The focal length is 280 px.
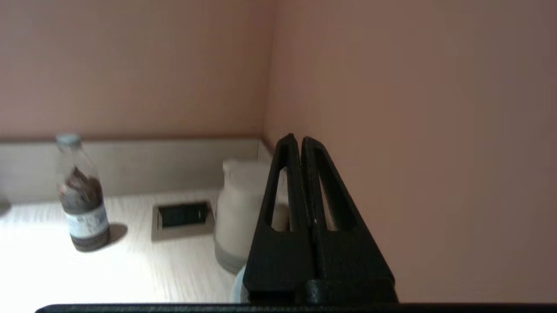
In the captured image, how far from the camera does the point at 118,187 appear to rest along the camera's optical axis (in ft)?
2.220

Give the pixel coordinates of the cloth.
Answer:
(237, 288)

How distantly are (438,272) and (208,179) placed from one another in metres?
0.588

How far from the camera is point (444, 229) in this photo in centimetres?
27.2

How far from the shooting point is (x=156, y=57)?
0.587 meters

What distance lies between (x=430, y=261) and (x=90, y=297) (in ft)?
1.699

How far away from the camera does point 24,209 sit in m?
0.617

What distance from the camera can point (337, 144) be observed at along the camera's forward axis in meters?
0.427

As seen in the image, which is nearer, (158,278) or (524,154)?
(524,154)

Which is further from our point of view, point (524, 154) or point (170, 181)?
point (170, 181)

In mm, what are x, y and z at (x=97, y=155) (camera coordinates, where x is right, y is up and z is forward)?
(-411, 3, 627)

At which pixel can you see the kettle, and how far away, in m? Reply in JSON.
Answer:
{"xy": [237, 208], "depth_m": 0.480}

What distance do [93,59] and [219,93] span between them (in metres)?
0.257

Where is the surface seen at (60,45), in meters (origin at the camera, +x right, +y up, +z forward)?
(-0.418, 0.213, 0.528)

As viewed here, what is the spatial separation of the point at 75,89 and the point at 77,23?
12.8 centimetres

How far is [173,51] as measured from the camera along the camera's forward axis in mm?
592

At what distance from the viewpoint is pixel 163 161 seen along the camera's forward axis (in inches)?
26.95

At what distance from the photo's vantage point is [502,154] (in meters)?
0.219

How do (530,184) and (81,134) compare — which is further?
(81,134)
